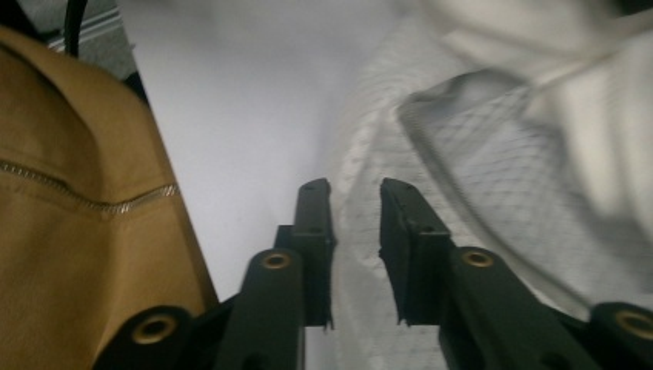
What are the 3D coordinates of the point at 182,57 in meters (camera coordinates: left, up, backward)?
(0.081, 0.073, -0.189)

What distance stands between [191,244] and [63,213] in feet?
0.234

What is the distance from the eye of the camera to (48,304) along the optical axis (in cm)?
15.4

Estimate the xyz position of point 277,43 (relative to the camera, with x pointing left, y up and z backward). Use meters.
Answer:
(0.026, 0.079, -0.185)

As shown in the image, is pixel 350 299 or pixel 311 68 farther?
pixel 311 68

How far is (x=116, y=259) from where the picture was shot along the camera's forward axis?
7.39 inches

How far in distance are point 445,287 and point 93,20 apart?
1.517m

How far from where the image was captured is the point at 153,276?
0.174 m

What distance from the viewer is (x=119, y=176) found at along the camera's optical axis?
213 millimetres

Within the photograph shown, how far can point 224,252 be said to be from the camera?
0.491 ft

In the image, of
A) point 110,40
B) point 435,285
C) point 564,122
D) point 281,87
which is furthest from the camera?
point 110,40

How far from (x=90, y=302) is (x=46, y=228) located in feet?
0.144

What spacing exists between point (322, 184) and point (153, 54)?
152 mm

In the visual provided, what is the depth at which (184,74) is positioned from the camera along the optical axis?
7.29 inches

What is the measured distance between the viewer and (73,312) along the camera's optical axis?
0.160m

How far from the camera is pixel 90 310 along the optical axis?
0.546 feet

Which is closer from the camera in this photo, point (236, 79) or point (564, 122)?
point (564, 122)
